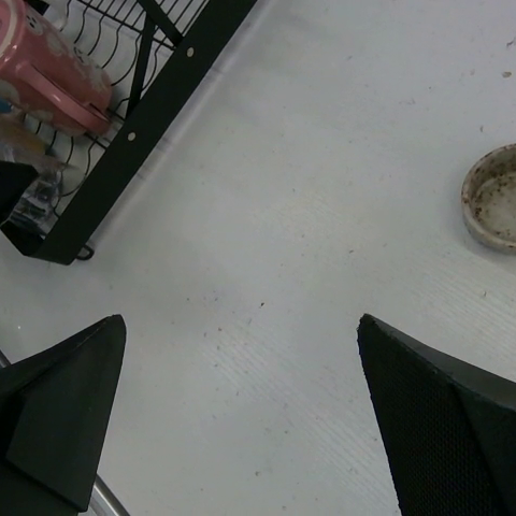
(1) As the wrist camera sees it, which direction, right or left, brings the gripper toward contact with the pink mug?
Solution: left
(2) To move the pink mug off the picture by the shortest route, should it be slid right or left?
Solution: left
